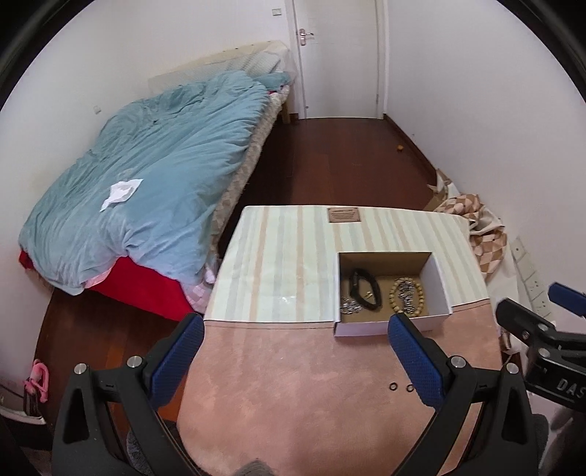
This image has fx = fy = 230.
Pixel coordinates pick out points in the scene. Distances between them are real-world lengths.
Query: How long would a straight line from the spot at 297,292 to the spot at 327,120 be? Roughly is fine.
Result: Around 225 centimeters, point to point.
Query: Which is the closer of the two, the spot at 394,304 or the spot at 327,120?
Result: Should be the spot at 394,304.
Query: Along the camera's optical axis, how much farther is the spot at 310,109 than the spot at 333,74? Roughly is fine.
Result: 34 centimeters more distance.
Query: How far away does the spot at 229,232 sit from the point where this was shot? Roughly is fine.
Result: The spot at 229,232 sits about 69 centimeters away.
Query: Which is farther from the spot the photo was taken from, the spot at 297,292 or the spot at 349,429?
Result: I think the spot at 297,292.
